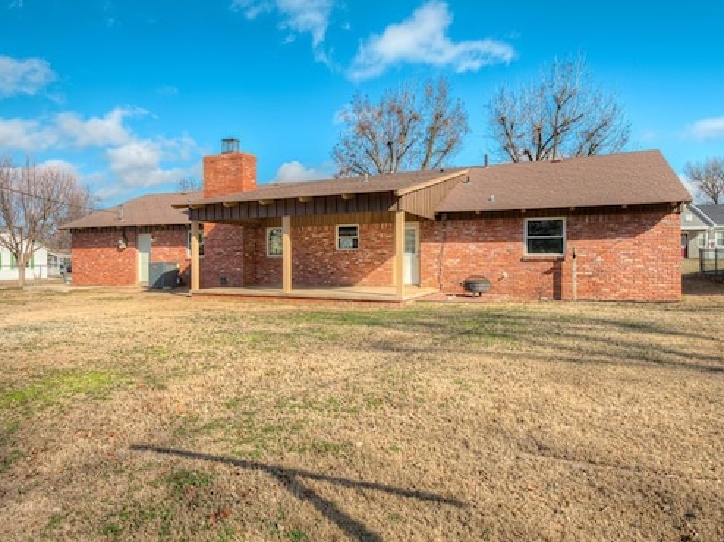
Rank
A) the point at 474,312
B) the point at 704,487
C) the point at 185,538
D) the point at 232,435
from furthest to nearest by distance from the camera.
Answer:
the point at 474,312
the point at 232,435
the point at 704,487
the point at 185,538

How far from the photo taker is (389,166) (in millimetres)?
34310

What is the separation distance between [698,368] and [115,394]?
6.54 meters

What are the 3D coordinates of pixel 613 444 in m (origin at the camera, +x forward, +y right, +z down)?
(3.94, 1.86, 1.29)

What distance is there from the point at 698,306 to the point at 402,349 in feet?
28.6

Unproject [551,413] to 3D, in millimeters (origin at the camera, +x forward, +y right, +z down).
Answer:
(4620, 1654, 1247)

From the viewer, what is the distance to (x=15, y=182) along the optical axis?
89.3 feet

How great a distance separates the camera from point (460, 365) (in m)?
6.37

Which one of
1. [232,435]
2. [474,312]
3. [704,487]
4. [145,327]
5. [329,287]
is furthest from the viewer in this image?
[329,287]

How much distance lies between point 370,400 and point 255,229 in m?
14.7

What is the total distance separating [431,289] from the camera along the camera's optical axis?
15890 millimetres

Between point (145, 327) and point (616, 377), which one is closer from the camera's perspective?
point (616, 377)

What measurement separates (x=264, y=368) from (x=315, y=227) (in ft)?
38.7

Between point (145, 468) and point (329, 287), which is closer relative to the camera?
point (145, 468)

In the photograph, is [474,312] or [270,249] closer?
[474,312]

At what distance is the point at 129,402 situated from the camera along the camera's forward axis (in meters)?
4.94

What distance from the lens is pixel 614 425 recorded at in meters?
4.33

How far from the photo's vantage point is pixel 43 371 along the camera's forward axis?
6.11m

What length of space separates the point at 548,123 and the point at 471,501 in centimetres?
2881

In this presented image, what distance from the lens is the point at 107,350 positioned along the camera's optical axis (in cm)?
739

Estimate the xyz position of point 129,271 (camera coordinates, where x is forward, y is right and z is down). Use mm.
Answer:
(22210, -10233, 25)

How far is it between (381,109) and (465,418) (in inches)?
1265

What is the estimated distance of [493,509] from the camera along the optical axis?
3022 millimetres
